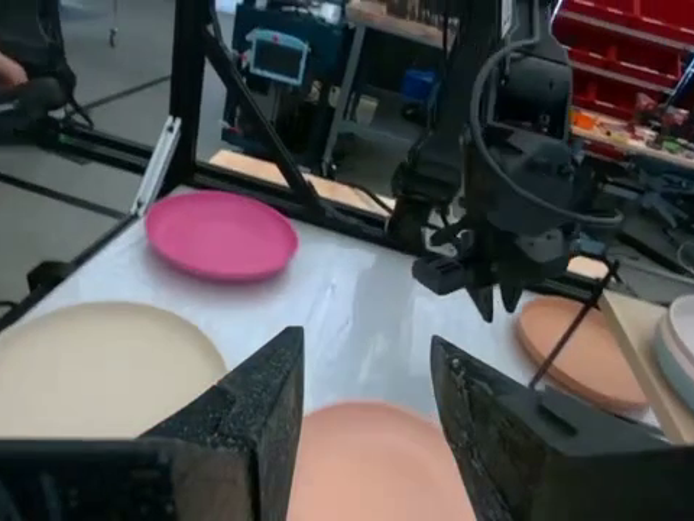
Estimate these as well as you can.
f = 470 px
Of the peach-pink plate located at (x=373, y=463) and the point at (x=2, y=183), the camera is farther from the point at (x=2, y=183).
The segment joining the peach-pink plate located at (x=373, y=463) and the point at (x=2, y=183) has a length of 227.6 centimetres.
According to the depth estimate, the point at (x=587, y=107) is 347.4 centimetres from the camera.
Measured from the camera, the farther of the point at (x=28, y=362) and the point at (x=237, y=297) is the point at (x=237, y=297).
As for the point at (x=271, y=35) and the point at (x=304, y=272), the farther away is the point at (x=271, y=35).
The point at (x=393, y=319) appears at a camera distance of 56.6 centimetres.
